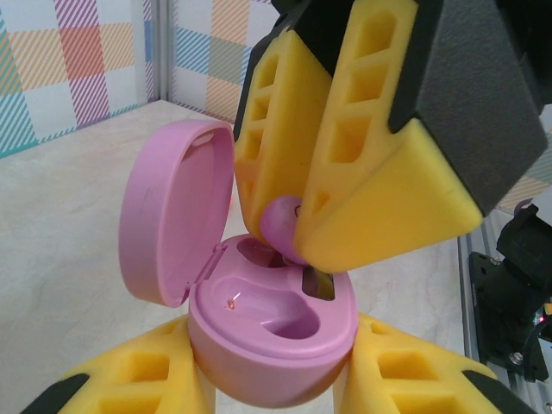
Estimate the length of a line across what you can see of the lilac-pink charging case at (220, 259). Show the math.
True size ≈ 5.7 cm
Edges: (139, 156), (323, 391)
Size in pixels = sqrt((323 - 139)^2 + (391 - 156)^2) = 298 px
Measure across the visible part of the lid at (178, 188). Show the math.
True size ≈ 3.7 cm
Edges: (156, 301), (192, 120)
Size in pixels = sqrt((192 - 156)^2 + (301 - 120)^2) = 185 px
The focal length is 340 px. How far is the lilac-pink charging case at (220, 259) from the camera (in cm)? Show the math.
Depth = focal length * true size / size in pixels = 340 * 5.7 / 298 = 6.5 cm
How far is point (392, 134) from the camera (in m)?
0.060
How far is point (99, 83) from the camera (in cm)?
68.8
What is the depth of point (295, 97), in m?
0.098
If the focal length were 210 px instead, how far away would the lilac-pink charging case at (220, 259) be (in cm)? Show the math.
Depth = focal length * true size / size in pixels = 210 * 5.7 / 298 = 4.0 cm
